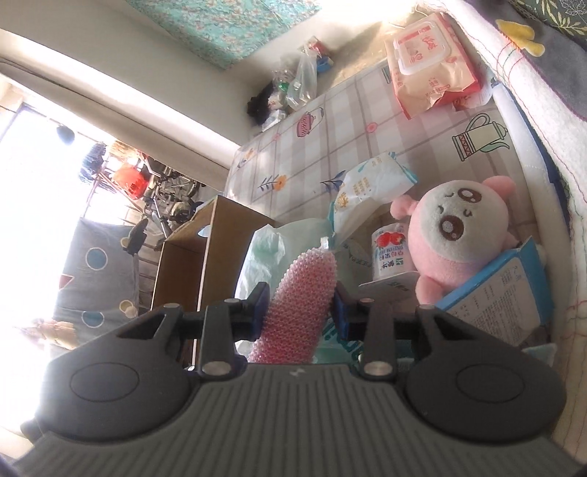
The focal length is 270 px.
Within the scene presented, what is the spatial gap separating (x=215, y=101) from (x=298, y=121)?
4.674 feet

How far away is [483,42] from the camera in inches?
7.46

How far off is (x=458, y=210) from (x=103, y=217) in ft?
9.937

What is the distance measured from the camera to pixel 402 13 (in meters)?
1.226

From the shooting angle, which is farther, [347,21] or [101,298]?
[101,298]

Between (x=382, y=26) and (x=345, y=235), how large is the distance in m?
1.668

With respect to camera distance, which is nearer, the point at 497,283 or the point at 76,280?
the point at 497,283

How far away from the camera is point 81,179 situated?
202.1 centimetres

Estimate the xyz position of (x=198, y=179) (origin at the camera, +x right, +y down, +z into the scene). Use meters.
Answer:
(-0.723, -0.313, 1.892)

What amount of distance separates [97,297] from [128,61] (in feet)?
6.747

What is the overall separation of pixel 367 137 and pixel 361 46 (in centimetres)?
141.1

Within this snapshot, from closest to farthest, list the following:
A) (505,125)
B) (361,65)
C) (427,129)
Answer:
1. (505,125)
2. (427,129)
3. (361,65)

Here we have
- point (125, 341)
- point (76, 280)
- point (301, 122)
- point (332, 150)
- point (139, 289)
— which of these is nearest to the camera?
point (125, 341)

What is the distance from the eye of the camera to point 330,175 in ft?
1.456

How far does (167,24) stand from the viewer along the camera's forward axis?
1407 mm

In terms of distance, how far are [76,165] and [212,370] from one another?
127.97 inches

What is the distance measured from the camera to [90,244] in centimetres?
211.4

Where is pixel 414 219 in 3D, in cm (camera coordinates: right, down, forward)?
(10.1, -0.2, 22.4)

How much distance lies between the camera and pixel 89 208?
2227mm

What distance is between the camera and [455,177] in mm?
270

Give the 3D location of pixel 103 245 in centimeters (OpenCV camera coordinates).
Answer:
(-191.5, 22.6, 220.9)

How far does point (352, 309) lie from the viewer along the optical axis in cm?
9.9
